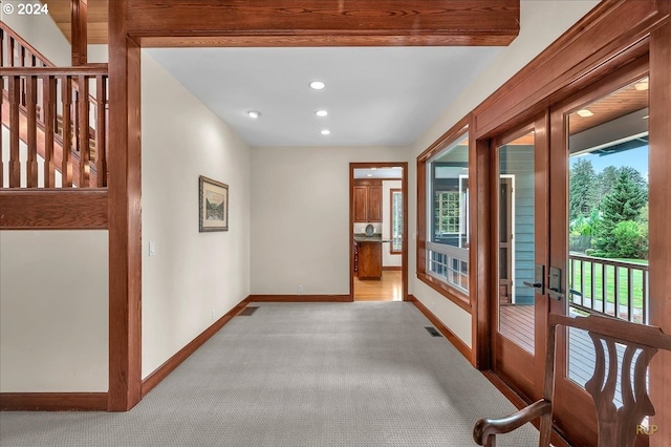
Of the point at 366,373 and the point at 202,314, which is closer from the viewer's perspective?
the point at 366,373

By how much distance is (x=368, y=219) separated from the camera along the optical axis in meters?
8.84

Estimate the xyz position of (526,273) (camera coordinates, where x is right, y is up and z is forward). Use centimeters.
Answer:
(145, -38, 237)

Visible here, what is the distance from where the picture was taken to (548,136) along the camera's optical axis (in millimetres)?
2074

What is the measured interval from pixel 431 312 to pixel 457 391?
1831mm

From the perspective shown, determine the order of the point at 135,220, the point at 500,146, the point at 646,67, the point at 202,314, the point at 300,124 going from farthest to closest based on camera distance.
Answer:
the point at 300,124
the point at 202,314
the point at 500,146
the point at 135,220
the point at 646,67

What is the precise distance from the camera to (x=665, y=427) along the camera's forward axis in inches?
48.5

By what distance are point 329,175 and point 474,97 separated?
2.84 meters

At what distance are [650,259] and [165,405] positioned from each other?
2924 mm

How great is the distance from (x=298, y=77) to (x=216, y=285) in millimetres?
2575

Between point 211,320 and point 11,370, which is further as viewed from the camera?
point 211,320

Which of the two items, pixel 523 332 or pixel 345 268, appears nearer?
pixel 523 332

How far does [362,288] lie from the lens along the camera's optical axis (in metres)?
6.46

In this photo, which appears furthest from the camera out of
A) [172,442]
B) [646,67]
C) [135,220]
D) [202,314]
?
[202,314]

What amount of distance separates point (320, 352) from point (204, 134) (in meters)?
2.64

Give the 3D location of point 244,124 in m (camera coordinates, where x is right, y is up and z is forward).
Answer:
(-1.19, 1.30, 4.11)

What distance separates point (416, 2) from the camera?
2.11 metres

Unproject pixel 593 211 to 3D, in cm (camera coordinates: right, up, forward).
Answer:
(146, 7, 177)

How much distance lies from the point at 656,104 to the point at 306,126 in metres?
3.48

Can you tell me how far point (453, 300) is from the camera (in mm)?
3398

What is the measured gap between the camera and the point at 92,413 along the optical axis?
212 centimetres

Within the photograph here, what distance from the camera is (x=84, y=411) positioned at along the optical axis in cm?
215

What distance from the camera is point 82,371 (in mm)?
2170
